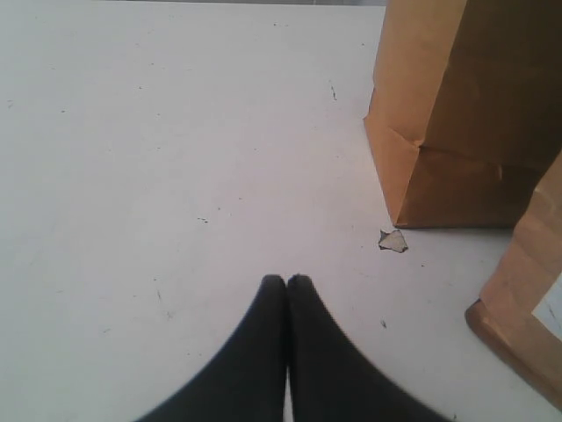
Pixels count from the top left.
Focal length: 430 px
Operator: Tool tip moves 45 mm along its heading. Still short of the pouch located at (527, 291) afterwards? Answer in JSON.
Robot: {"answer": true}
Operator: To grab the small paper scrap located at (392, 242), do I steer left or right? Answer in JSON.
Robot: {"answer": "right"}
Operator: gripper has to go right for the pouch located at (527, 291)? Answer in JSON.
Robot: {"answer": true}
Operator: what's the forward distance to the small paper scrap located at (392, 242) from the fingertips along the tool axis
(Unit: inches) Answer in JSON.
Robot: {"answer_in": 7.1}
